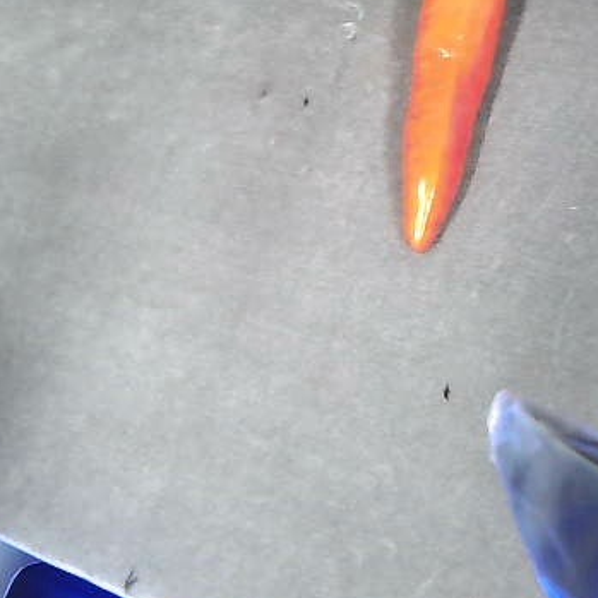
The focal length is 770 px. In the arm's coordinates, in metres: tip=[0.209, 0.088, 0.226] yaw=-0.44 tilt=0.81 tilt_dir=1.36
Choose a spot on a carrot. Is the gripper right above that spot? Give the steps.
Carrot: pixel (451, 96)
Going straight down, the gripper lands at: (345, 528)
Gap right in the image ≈ 0.060 m
Gap up in the image ≈ 0.180 m
Image right, in the arm's axes = (cos(yaw), sin(yaw)) = (cos(-0.44), sin(-0.44)) = (0.905, -0.426)
Image up, in the arm's axes = (-sin(yaw), cos(yaw)) = (0.426, 0.905)
Move = gap right × image right + gap up × image up = 0.060 × (0.905, -0.426) + 0.180 × (0.426, 0.905) = (0.131, 0.137) m
Goal = tip + move = (0.209, 0.088) + (0.131, 0.137) = (0.340, 0.225) m
Length of the move = √(0.131² + 0.137²) = 0.190 m
Lined up (within 0.02 m)? 0.190 ≥ 0.02, so no
